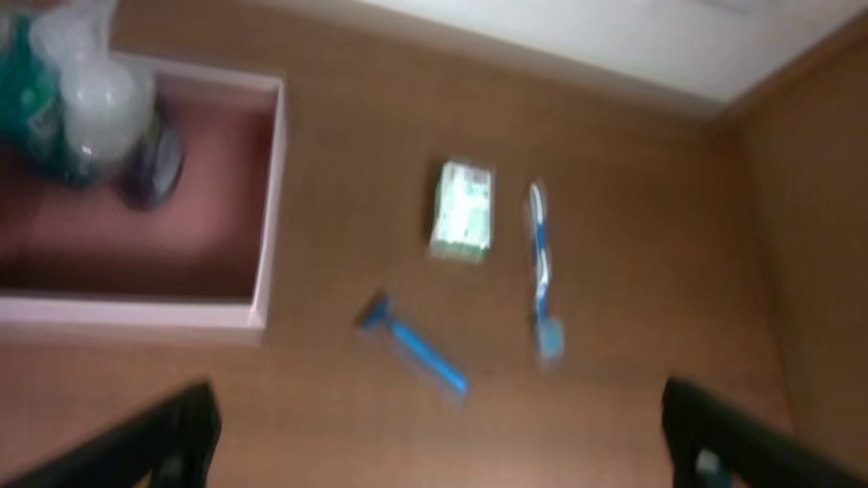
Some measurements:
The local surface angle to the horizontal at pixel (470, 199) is 1 deg.
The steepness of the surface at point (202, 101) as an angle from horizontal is 88 deg.
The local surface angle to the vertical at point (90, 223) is 90 deg.
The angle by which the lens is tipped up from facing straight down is 26 deg.
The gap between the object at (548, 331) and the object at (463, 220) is 56 mm.
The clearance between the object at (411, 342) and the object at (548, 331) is 85 mm.
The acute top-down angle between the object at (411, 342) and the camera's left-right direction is 44 deg.
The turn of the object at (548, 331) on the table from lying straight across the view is 88 deg.
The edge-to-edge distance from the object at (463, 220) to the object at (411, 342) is 67 mm.
